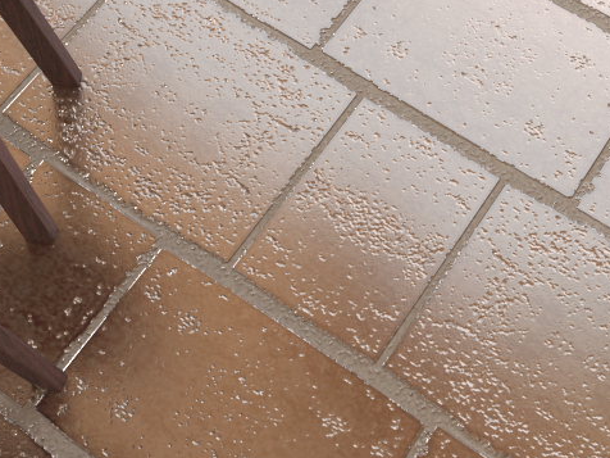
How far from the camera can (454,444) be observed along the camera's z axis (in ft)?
5.99

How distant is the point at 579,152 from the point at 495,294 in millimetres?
318

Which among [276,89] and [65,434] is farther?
[276,89]

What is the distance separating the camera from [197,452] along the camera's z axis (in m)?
1.81

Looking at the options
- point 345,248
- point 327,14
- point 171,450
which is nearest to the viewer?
point 171,450

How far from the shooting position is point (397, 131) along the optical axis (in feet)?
6.70

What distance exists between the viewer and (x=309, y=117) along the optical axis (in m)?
2.05

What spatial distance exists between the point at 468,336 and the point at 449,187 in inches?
10.6

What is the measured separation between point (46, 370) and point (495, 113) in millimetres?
905

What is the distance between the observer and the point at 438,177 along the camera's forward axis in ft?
6.58

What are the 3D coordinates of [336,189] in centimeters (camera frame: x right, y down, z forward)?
(6, -7, 199)

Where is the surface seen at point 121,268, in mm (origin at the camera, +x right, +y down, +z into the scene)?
(-312, 67, 1931)

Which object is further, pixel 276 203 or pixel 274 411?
pixel 276 203

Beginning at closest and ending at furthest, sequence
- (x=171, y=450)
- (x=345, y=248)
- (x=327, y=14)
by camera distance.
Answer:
(x=171, y=450) < (x=345, y=248) < (x=327, y=14)

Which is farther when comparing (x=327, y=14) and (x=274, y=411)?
(x=327, y=14)

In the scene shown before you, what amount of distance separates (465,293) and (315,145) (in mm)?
373

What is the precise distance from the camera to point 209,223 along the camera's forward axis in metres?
1.97

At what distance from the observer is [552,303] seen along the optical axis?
1.92 m

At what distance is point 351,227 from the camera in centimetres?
197

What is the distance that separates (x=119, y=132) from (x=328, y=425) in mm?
639

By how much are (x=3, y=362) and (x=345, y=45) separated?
2.81 ft

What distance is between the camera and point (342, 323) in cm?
190

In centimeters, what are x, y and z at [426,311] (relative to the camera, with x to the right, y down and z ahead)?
(20, 14, 191)
